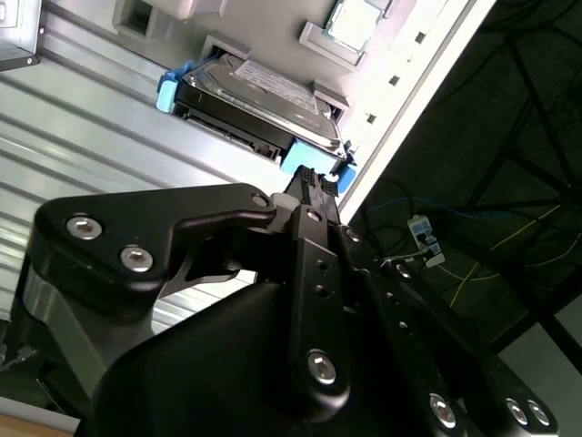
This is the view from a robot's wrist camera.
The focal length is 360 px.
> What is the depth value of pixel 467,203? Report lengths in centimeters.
129.4 centimeters.
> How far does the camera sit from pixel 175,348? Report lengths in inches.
2.4 inches.
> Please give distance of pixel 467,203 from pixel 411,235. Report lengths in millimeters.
228 millimeters.
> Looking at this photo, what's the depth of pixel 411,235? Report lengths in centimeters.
136.1 centimeters.
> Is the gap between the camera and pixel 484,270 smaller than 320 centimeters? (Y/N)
Y.
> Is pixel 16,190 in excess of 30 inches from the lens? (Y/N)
N.
